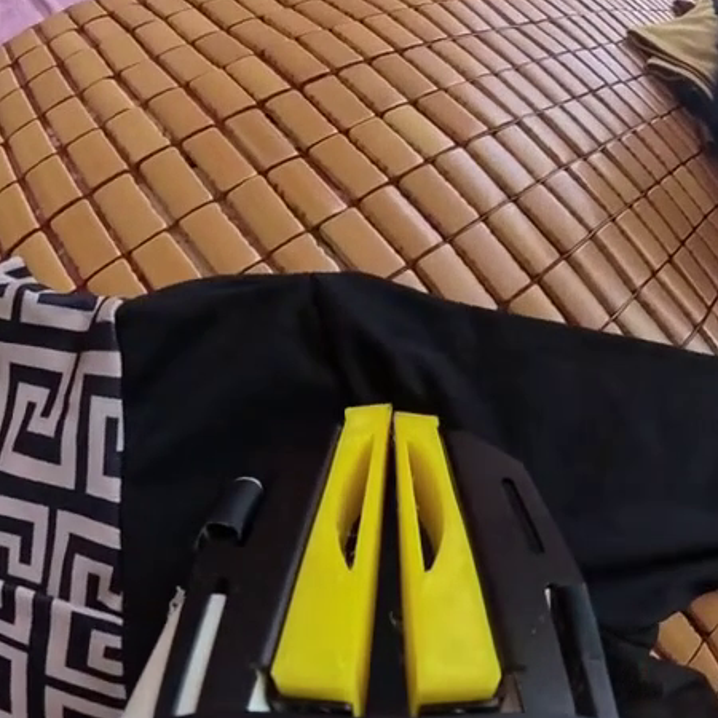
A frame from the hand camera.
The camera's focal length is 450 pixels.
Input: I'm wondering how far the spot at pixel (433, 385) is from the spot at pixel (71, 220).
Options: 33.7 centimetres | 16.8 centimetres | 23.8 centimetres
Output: 16.8 centimetres
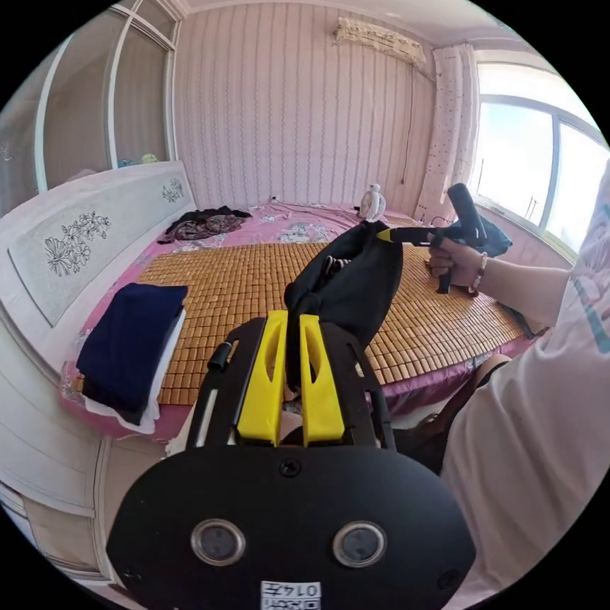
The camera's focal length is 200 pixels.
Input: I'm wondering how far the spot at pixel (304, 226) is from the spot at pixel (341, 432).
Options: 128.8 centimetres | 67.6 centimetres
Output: 128.8 centimetres
